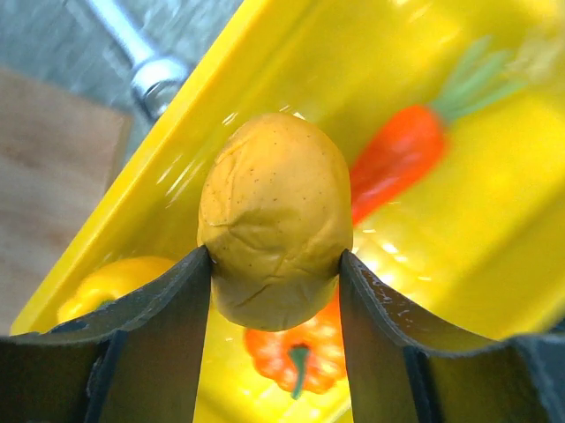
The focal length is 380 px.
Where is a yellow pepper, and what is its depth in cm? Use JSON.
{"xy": [122, 277], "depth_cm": 22.7}
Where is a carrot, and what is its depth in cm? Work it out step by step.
Pixel: (403, 153)
Edge pixels: (403, 108), (444, 152)
Span in pixels = sqrt((444 - 403)^2 + (152 - 108)^2) = 60 px
Actual span ≈ 3.6 cm
Depth = focal length * actual span / span in pixels = 380 * 3.6 / 60 = 22.8 cm
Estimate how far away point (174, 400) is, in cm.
9.7
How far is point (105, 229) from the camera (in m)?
0.238
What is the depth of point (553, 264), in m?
0.226
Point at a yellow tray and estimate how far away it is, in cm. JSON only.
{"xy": [480, 246], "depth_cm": 27.2}
